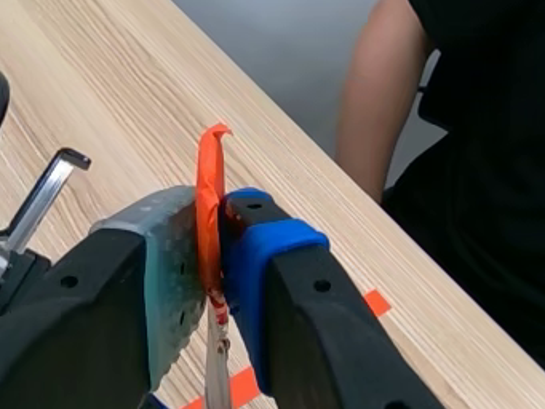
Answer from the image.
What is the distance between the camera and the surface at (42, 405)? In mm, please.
around 75 mm
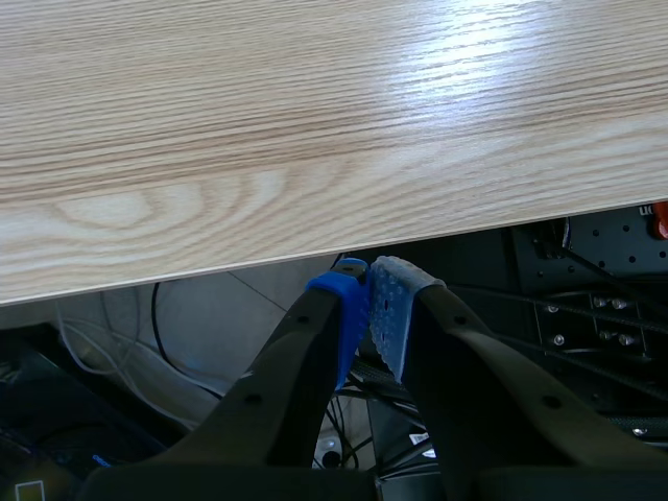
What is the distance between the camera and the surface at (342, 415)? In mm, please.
around 858 mm
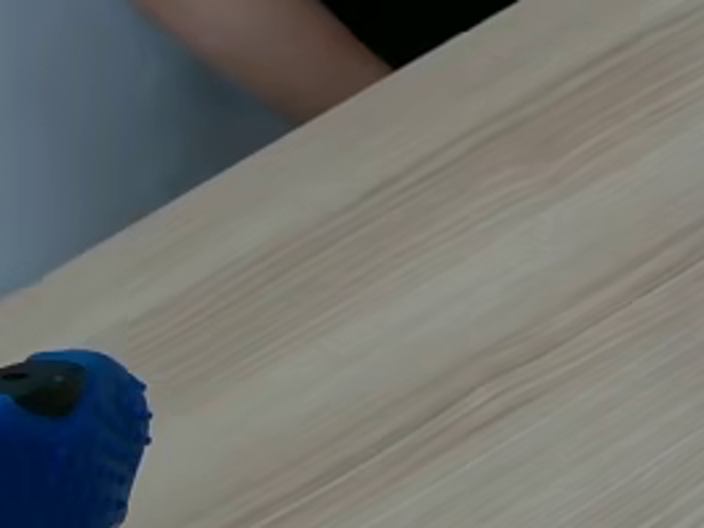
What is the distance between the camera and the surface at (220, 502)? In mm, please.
around 413 mm
